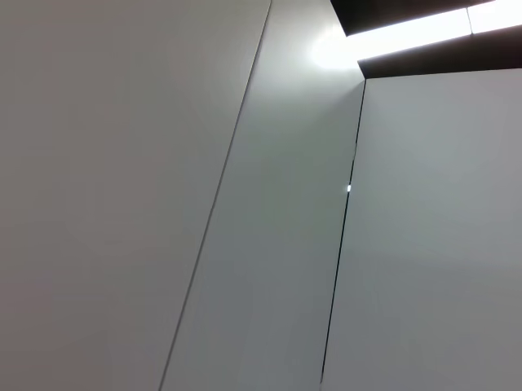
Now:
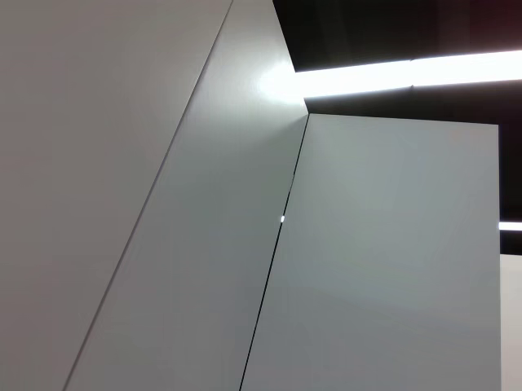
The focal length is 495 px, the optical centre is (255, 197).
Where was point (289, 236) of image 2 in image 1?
[356, 205]
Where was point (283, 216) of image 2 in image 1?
[349, 185]
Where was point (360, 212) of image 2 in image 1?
[428, 173]
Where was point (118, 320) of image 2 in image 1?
[206, 297]
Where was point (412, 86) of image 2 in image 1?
[472, 34]
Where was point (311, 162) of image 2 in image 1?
[372, 128]
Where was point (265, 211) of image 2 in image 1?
[330, 182]
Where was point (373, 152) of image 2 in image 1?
[437, 110]
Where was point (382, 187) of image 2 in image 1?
[449, 145]
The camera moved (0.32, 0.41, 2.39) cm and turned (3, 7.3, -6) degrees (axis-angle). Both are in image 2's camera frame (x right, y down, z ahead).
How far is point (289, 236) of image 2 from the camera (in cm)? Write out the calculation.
In image 1: (356, 205)
Lens distortion: small
Corrected for the turn = (356, 205) rotated by (-3, -7.3, 6) degrees = (289, 238)
Shift in y = 238 - 236 = 2 px, too small to triangulate
Depth: about 100.9 cm
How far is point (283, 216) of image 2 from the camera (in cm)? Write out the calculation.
In image 1: (349, 185)
Lens distortion: small
Corrected for the turn = (349, 185) rotated by (-3, -7.3, 6) degrees = (284, 217)
Shift in x = 284 - 283 = 1 px, too small to triangulate
Depth: about 103.8 cm
